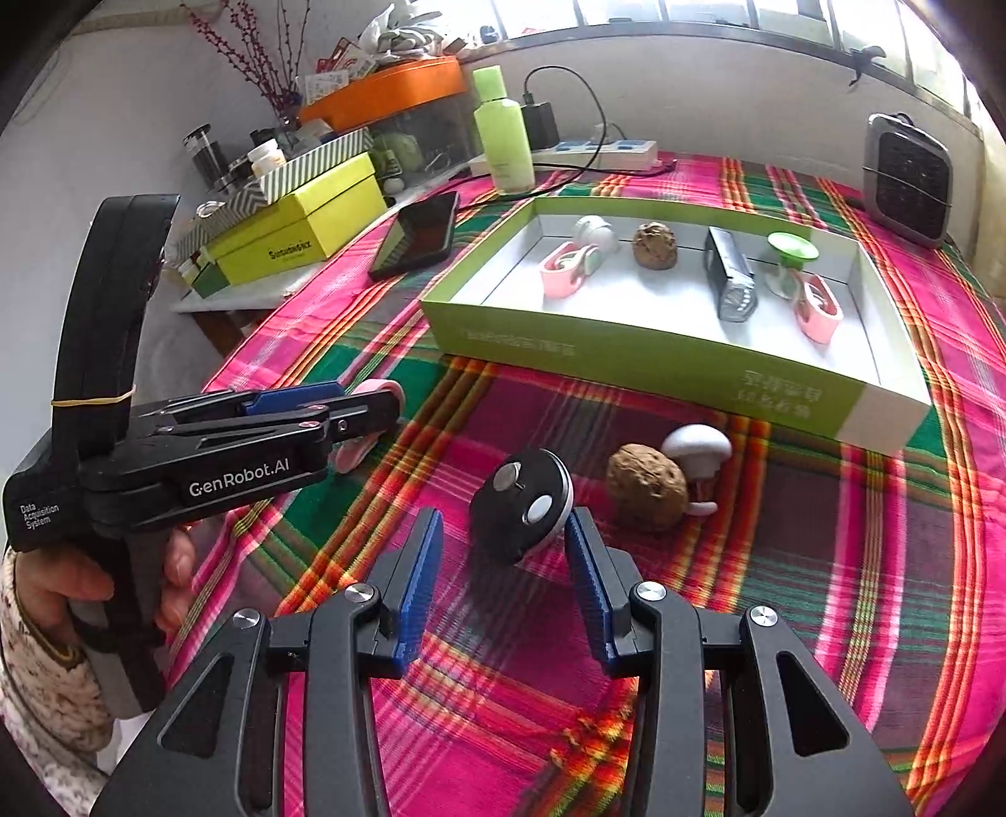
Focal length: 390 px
distance between the green box at [629, 352] and the black round disc at [522, 506] = 0.076 m
object width the black round disc = 0.039 m
the black round disc vs the green box nearer = The black round disc
distance camera to the walnut = 0.109 m
